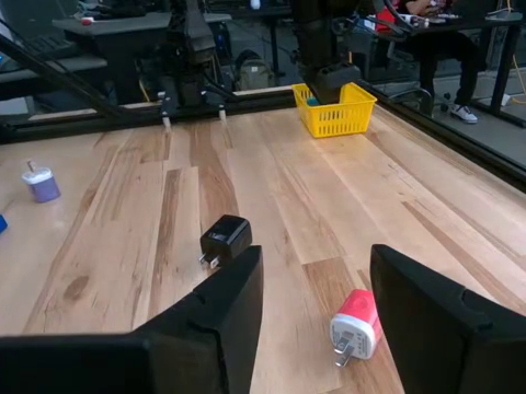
Prompt: If the red-and-white plug at column 354, row 326 and the black adapter at column 224, row 238 swapped places, which way would the red-and-white plug at column 354, row 326 have to move across the image, left or right?
Response: Left.

Prompt: Always grabbing the leftmost remaining item in view, which of the red-and-white plug at column 354, row 326 or the black adapter at column 224, row 238 gets picked second?
Response: The red-and-white plug.

